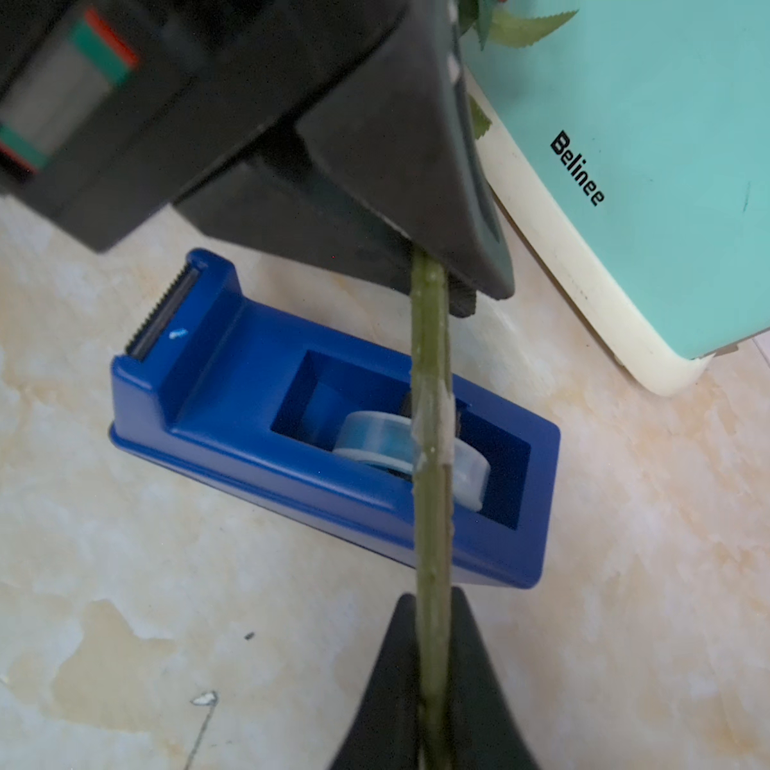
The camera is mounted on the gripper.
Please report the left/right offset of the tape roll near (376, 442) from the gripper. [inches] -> left by 0.7 in
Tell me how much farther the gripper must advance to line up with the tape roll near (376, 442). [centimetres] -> 5.0 cm
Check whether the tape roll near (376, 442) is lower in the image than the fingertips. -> no
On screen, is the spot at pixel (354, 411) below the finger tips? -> no
